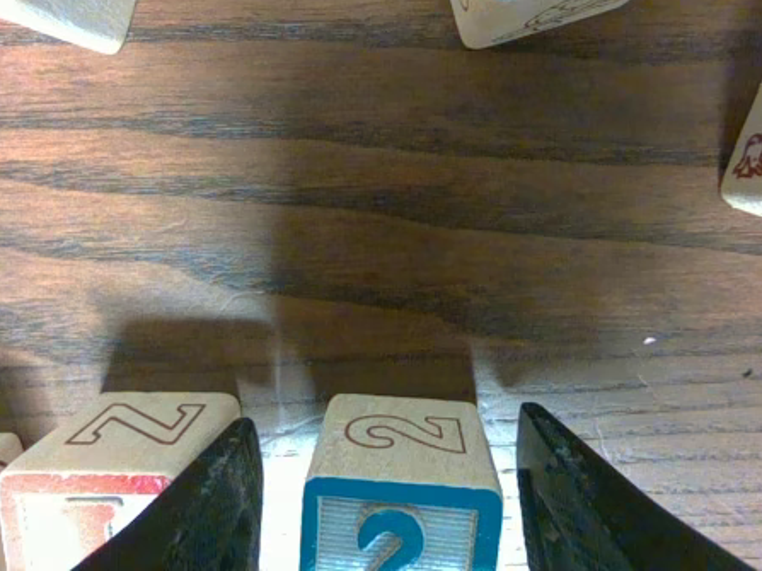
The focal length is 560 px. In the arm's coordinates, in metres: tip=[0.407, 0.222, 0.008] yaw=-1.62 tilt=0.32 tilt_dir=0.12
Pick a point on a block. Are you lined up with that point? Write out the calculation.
Block: at (401, 488)
Going straight down, the gripper lands at: (373, 464)
Gap right in the image ≈ 0.005 m
Gap up in the image ≈ 0.005 m (measured in the arm's xy plane; from this camera angle, the point appears below the landing spot)
Image right, in the arm's axes = (cos(yaw), sin(yaw)) = (cos(-1.62), sin(-1.62)) = (-0.049, -0.999)
Image up, in the arm's axes = (-sin(yaw), cos(yaw)) = (0.999, -0.049)
Move = gap right · image right + gap up · image up = 0.005 · (-0.049, -0.999) + 0.005 · (0.999, -0.049) = (0.005, -0.005) m
Target = tip + move = (0.407, 0.222) + (0.005, -0.005) = (0.412, 0.217) m
Length of the move = √(0.005² + (-0.005)²) = 0.007 m
Lined up (within 0.02 m)? 0.007 < 0.02, so yes
